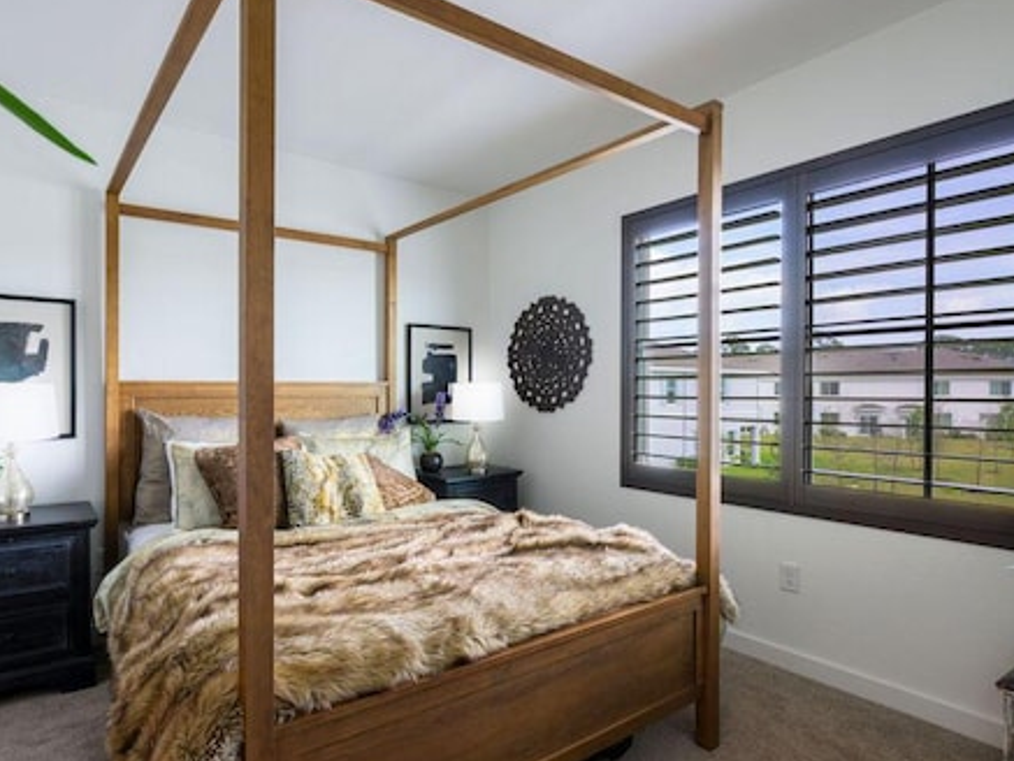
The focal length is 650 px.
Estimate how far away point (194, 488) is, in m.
2.812
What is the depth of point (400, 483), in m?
3.271
